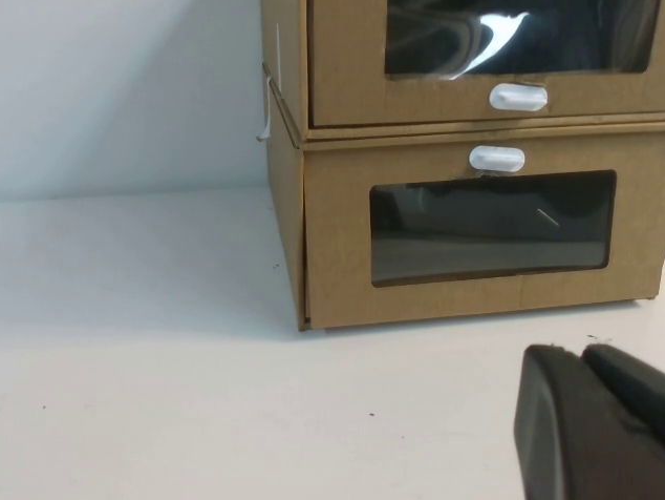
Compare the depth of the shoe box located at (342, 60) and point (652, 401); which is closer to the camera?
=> point (652, 401)
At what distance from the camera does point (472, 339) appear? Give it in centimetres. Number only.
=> 44.8
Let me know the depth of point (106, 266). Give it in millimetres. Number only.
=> 542
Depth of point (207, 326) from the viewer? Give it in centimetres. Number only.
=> 46.1
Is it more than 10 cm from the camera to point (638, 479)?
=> no
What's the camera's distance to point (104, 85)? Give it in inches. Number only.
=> 25.2
